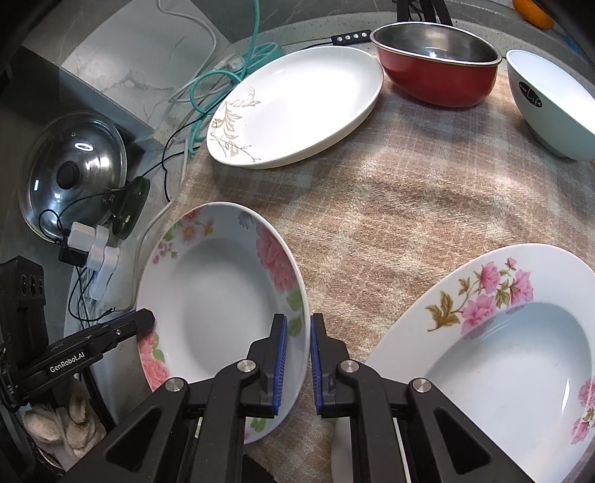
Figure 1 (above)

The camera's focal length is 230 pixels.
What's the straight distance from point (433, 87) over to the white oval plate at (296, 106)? approx. 5.3 in
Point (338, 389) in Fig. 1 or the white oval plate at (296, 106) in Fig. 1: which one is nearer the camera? point (338, 389) in Fig. 1
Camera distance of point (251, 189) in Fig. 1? approx. 7.9 in
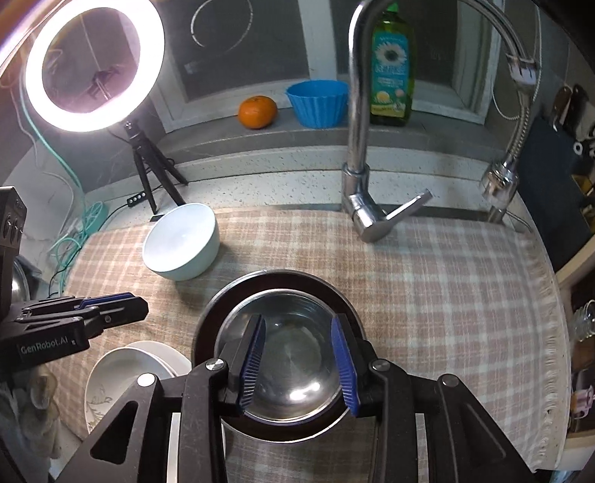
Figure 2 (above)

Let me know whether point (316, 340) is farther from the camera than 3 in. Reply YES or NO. YES
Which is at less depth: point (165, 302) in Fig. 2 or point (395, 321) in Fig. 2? point (395, 321) in Fig. 2
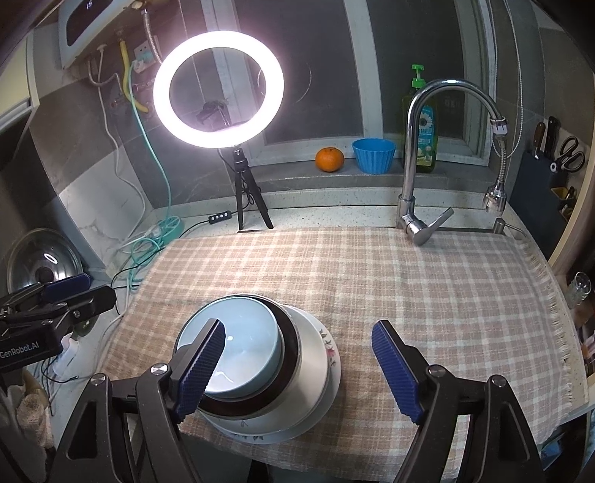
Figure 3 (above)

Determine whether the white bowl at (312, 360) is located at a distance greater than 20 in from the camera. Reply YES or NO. NO
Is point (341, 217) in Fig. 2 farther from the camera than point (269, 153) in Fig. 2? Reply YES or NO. NO
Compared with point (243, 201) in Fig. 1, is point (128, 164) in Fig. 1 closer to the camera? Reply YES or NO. NO
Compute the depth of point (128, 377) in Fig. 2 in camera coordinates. approx. 7.4 in
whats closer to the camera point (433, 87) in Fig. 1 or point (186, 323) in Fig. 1 point (433, 87) in Fig. 1
